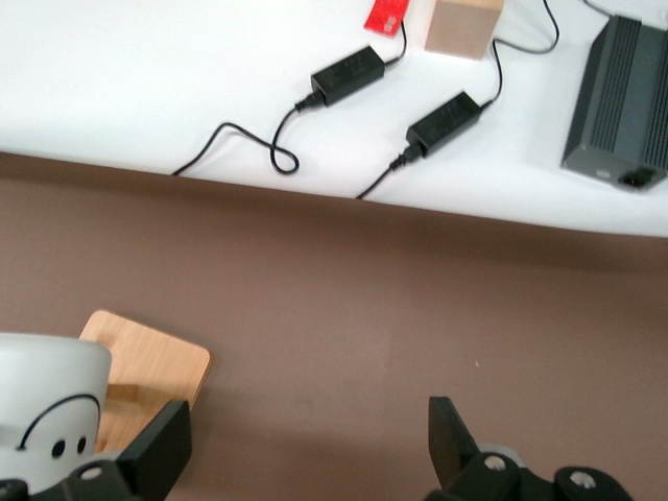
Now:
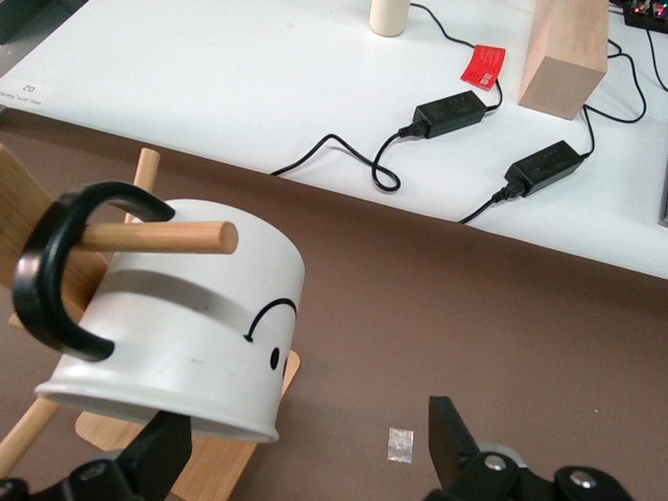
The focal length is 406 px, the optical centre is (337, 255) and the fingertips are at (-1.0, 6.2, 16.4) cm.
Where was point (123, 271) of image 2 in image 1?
out of view
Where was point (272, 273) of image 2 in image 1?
[45, 387]
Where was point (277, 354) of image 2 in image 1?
[62, 445]
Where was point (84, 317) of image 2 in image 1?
out of view
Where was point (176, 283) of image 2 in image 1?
out of view
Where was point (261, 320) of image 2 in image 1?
[35, 428]
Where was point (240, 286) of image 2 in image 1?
[7, 410]
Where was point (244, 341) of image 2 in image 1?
[16, 452]
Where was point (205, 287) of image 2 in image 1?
out of view
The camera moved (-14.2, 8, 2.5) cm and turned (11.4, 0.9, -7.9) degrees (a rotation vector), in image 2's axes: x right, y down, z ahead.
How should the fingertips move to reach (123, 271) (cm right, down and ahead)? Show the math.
In image 1: out of view, so can't triangulate
Depth by eye ≈ 14.9 cm
Right of the camera = (x − centre x) × depth / focal length = (123 − 337) × 14.9 / 406 = -7.9 cm
Down from the camera = (y − centre y) × depth / focal length = (271 − 255) × 14.9 / 406 = 0.6 cm
From the fingertips = (right, down, depth) − fingertips = (-7.9, 0.6, 14.9) − (-1.0, 6.2, 16.4) = (-6.9, -5.6, -1.5) cm
Between the fingers? no
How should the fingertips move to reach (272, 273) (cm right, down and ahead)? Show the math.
In image 1: (45, 387)
Lens distortion: small
With the camera's turn undone = (45, 387) rotated by (-11.4, -0.9, 7.9) degrees = (-12, 438)
Parallax in x = -12 − 272 = -284 px
Pixels from centre = -12 − 337 = -349 px
Depth = (focal length × move right − pixels from centre × move ahead) / parallax = (406 × (-14.2) − (-349) × 2.5) / (-284) = (-5765.2 − (-872.5)) / (-284) = -4892.7 / (-284) = 17.2 cm
Right of the camera = (x − centre x) × depth / focal length = (272 − 337) × 17.2 / 406 = -2.8 cm
Down from the camera = (y − centre y) × depth / focal length = (273 − 255) × 17.2 / 406 = 0.8 cm
From the fingertips = (right, down, depth) − fingertips = (-2.8, 0.8, 17.2) − (-1.0, 6.2, 16.4) = (-1.8, -5.4, 0.8) cm
Between the fingers? no
